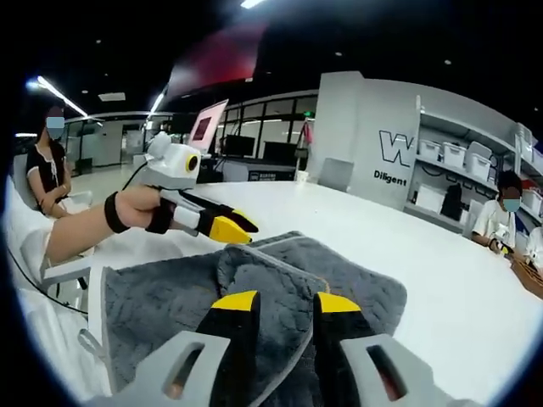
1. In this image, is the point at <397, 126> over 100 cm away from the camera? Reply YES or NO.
YES
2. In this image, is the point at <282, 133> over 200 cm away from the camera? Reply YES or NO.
YES
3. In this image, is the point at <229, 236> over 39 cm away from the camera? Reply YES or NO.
NO
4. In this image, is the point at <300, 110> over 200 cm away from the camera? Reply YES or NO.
YES
